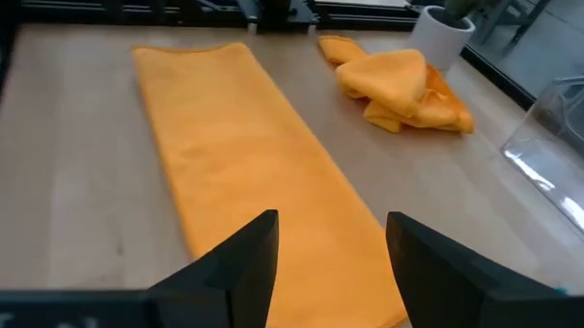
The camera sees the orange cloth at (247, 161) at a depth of 32.6 centimeters.
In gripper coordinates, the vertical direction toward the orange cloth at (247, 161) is down.
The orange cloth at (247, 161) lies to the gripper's left.
